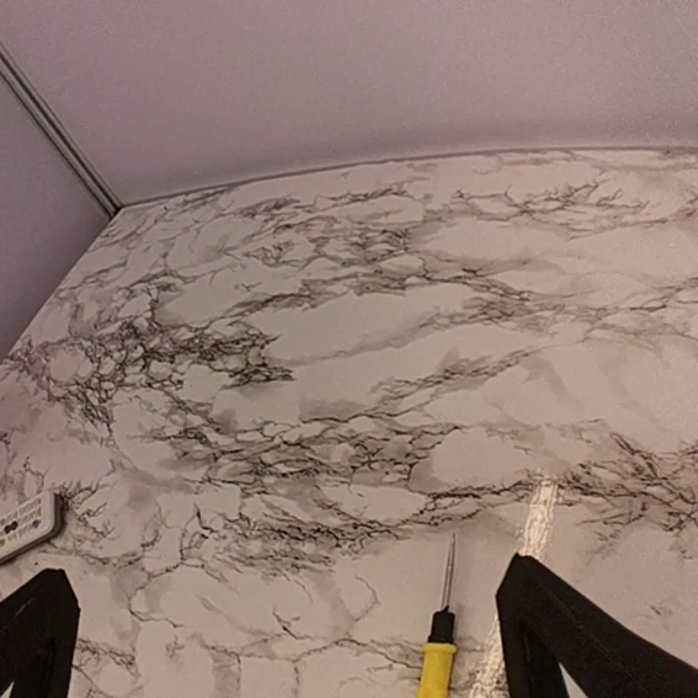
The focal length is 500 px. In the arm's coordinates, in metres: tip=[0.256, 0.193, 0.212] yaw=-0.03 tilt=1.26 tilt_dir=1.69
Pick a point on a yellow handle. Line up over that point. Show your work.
Yellow handle: at (438, 655)
Going straight down, the gripper lands at: (437, 670)
Gap right in the picture ≈ 0.001 m
Gap up in the picture ≈ 0.008 m
Picture right, in the arm's axes = (cos(yaw), sin(yaw)) = (cos(-0.03), sin(-0.03)) = (1.000, -0.030)
Picture up, in the arm's axes = (-sin(yaw), cos(yaw)) = (0.030, 1.000)
Move = gap right × picture right + gap up × picture up = 0.001 × (1.000, -0.030) + 0.008 × (0.030, 1.000) = (0.001, 0.008) m
New position = tip + move = (0.256, 0.193) + (0.001, 0.008) = (0.257, 0.201) m
Length of the move = √(0.001² + 0.008²) = 0.008 m
Lined up before the move (within 0.02 m)? 0.008 < 0.02, so yes
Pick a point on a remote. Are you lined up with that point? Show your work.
Remote: at (34, 522)
Going straight down, the gripper lands at: (437, 670)
Gap right in the picture ≈ -0.355 m
Gap up in the picture ≈ 0.146 m
Picture right, in the arm's axes = (cos(yaw), sin(yaw)) = (cos(-0.03), sin(-0.03)) = (1.000, -0.030)
Picture up, in the arm's axes = (-sin(yaw), cos(yaw)) = (0.030, 1.000)
Move = gap right × picture right + gap up × picture up = -0.355 × (1.000, -0.030) + 0.146 × (0.030, 1.000) = (-0.351, 0.157) m
New position = tip + move = (0.256, 0.193) + (-0.351, 0.157) = (-0.095, 0.350) m
Length of the move = √((-0.351)² + 0.157²) = 0.385 m
Lined up (within 0.02 m)? 0.385 ≥ 0.02, so no
